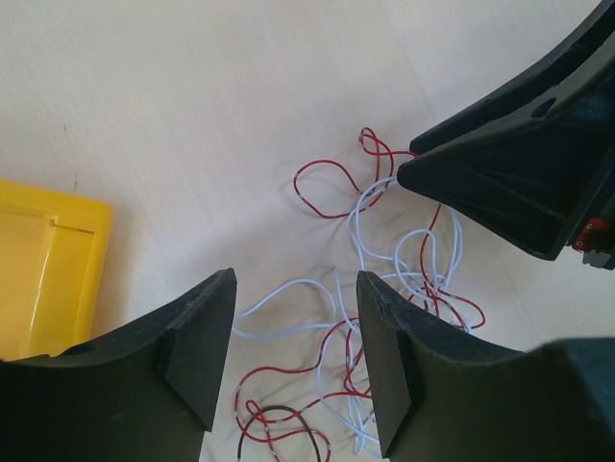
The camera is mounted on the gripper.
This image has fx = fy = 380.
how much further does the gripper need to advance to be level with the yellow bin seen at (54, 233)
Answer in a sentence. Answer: The approach-axis offset between the TCP and the yellow bin seen at (54, 233) is 2.5 cm.
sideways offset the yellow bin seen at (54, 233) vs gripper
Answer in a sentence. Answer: The off-center distance of the yellow bin seen at (54, 233) from the gripper centerline is 10.9 cm left.
